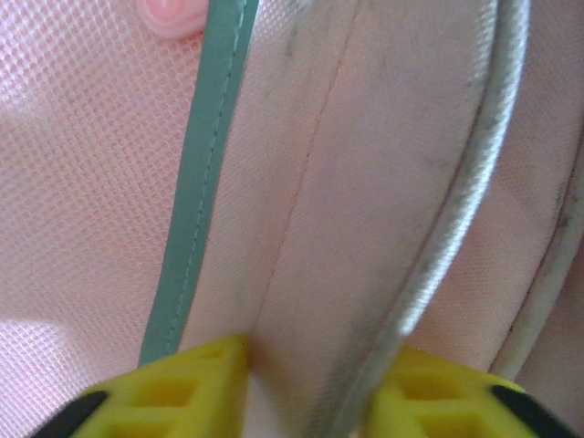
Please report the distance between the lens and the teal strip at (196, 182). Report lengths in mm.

98 millimeters.

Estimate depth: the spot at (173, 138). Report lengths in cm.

9.9 centimeters.

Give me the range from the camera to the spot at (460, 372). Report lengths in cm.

6.9 centimeters.

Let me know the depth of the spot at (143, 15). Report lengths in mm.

87 millimeters.

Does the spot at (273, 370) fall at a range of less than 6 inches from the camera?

Yep.

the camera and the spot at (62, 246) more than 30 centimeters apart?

Nope.

